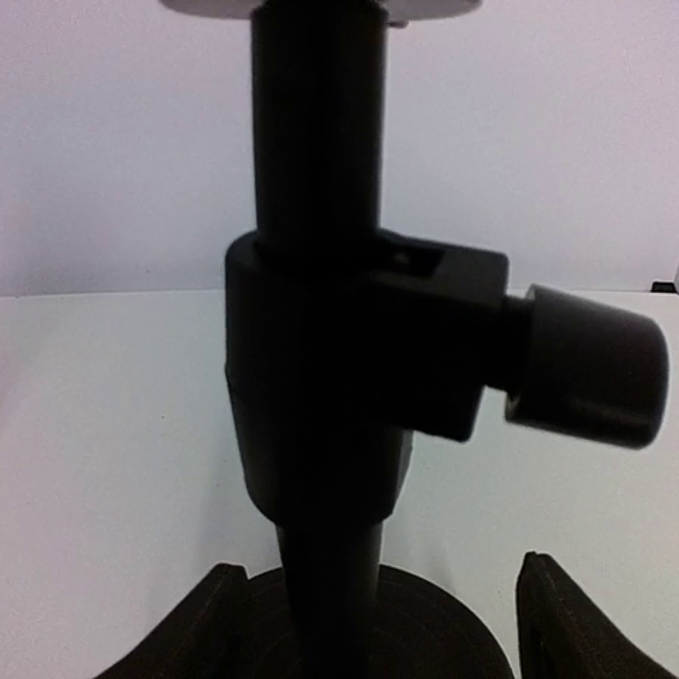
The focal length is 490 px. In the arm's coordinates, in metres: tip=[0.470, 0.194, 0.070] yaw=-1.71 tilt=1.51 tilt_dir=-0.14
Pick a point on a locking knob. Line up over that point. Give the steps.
Locking knob: pixel (590, 365)
Going straight down, the gripper lands at: (372, 673)
Error right in the picture ≈ 0.015 m
Error up in the picture ≈ -0.023 m, after correcting for the viewing angle (in raw pixels, the point is above the landing spot)
Picture right, in the arm's axes = (cos(yaw), sin(yaw)) = (cos(-1.71), sin(-1.71)) = (-0.139, -0.990)
Picture up, in the arm's axes = (-sin(yaw), cos(yaw)) = (0.990, -0.139)
Move = error right × picture right + error up × picture up = 0.015 × (-0.139, -0.990) + (-0.023) × (0.990, -0.139) = (-0.025, -0.012) m
Target = tip + move = (0.470, 0.194) + (-0.025, -0.012) = (0.445, 0.182) m
Distance to move = √((-0.025)² + (-0.012)²) = 0.028 m
Lined up before moving (within 0.02 m)? 0.028 ≥ 0.02, so no
